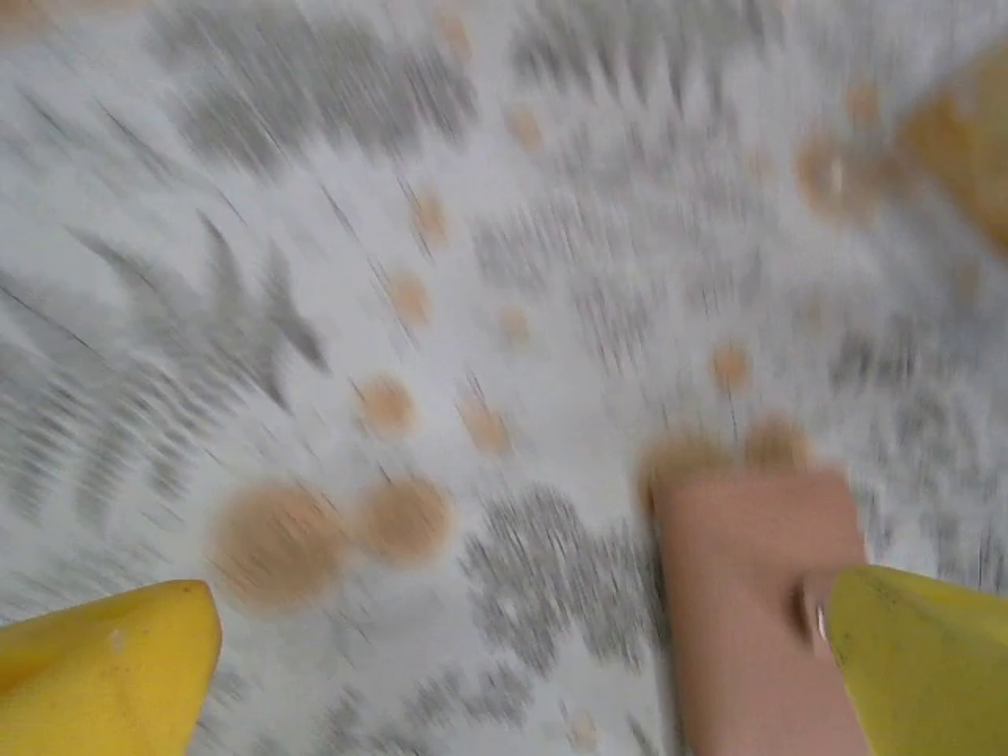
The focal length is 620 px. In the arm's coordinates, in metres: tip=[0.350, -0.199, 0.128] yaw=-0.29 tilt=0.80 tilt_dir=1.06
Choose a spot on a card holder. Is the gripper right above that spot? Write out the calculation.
Card holder: pixel (756, 607)
Spot straight below the gripper: (441, 595)
Gap right in the image: about 0.104 m
Gap up in the image: about -0.006 m
Image right, in the arm's axes = (cos(yaw), sin(yaw)) = (cos(-0.29), sin(-0.29)) = (0.958, -0.286)
Image up, in the arm's axes = (-sin(yaw), cos(yaw)) = (0.286, 0.958)
Move = gap right * image right + gap up * image up = 0.104 * (0.958, -0.286) + (-0.006) * (0.286, 0.958) = (0.098, -0.035) m
Target = tip + move = (0.350, -0.199) + (0.098, -0.035) = (0.448, -0.234) m
Length of the move = sqrt(0.098^2 + (-0.035)^2) = 0.104 m
Lined up (within 0.02 m)? 0.104 >= 0.02, so no
